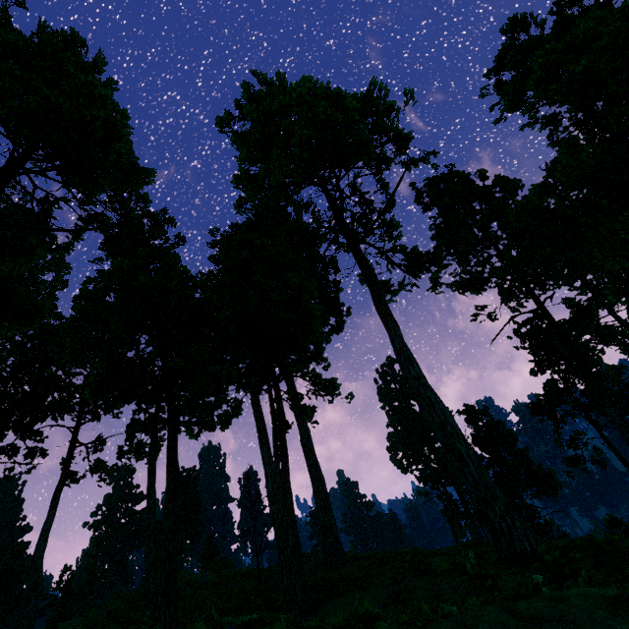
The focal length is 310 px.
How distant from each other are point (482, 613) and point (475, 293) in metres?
25.2

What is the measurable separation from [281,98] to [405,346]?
21745mm

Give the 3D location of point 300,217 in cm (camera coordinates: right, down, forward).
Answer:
(-169, -1149, 3731)

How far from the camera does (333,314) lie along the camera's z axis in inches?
1228

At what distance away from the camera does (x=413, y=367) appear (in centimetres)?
1584

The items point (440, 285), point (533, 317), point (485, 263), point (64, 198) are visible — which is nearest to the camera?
point (64, 198)

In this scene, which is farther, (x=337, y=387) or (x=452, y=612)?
(x=337, y=387)

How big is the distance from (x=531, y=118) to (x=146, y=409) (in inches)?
1972

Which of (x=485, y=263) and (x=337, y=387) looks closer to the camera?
(x=337, y=387)

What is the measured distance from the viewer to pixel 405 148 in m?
23.5

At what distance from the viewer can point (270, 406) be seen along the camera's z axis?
105ft

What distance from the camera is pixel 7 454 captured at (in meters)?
25.5

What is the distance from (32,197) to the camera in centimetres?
1523

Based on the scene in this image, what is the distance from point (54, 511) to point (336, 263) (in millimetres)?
32199

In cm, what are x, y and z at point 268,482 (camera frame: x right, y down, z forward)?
(-173, 636, 1193)

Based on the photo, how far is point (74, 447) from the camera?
2795cm

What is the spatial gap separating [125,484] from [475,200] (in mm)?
91343

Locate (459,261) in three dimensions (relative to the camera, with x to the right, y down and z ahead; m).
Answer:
(14.40, -5.22, 31.25)

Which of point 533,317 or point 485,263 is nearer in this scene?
point 485,263

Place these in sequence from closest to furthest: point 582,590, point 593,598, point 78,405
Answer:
1. point 593,598
2. point 582,590
3. point 78,405

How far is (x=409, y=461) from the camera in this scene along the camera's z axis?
2277 inches

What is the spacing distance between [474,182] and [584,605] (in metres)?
34.4

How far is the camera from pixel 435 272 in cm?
2245
